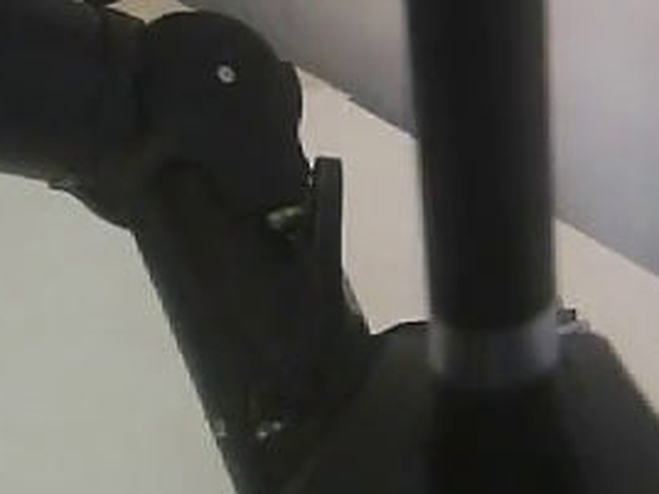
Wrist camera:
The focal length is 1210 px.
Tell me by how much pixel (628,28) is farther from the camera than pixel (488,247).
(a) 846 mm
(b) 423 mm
(a) 846 mm

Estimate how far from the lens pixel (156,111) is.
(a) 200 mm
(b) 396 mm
(b) 396 mm

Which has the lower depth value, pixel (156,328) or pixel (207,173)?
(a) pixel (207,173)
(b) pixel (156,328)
(a) pixel (207,173)

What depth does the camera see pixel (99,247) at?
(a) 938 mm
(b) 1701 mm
(a) 938 mm

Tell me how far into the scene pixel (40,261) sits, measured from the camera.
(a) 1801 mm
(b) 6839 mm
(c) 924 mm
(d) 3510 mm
(c) 924 mm

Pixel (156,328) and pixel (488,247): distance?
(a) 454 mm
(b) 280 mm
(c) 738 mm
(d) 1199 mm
(c) 738 mm

